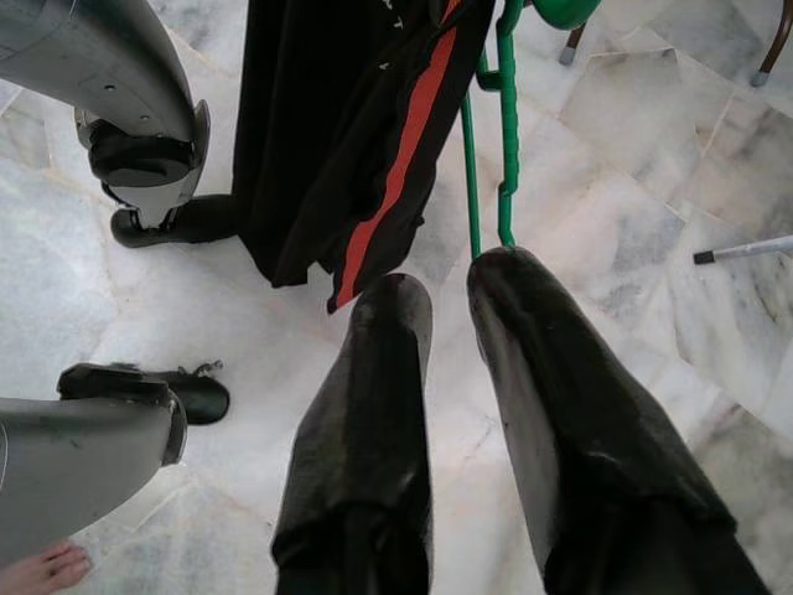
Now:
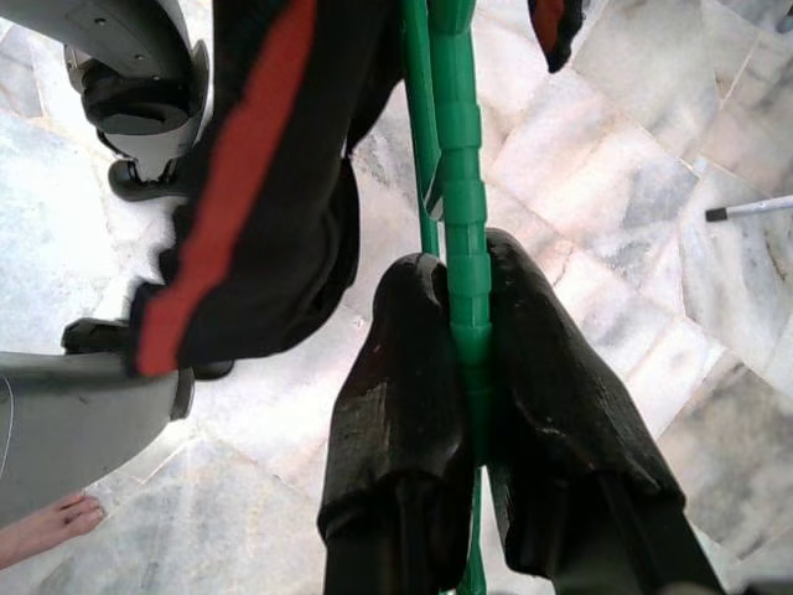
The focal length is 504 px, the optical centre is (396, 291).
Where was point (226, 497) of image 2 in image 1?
[217, 546]
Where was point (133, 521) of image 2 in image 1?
[120, 572]
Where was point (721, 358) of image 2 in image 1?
[718, 400]
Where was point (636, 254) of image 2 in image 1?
[627, 297]
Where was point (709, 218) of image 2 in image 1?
[697, 261]
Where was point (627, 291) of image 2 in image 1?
[620, 333]
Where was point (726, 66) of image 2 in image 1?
[705, 117]
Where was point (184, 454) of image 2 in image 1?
[175, 501]
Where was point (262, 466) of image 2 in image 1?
[254, 513]
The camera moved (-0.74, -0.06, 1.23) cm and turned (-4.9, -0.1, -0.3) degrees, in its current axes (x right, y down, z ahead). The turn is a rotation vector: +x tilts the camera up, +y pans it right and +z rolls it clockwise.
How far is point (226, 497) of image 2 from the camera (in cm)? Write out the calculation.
Match in image 1: (217, 546)
Lens distortion: small
Corrected for the turn = (217, 546) rotated by (4.9, 0.1, 0.3) degrees = (224, 493)
Shift in y = 493 - 497 = -4 px, too small to triangulate
Depth by eye ~ 71.6 cm
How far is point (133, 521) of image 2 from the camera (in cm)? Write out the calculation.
Match in image 1: (120, 572)
Lens distortion: small
Corrected for the turn = (120, 572) rotated by (4.9, 0.1, 0.3) degrees = (131, 516)
Shift in y = 516 - 521 = -5 px, too small to triangulate
Depth by eye ~ 68.5 cm
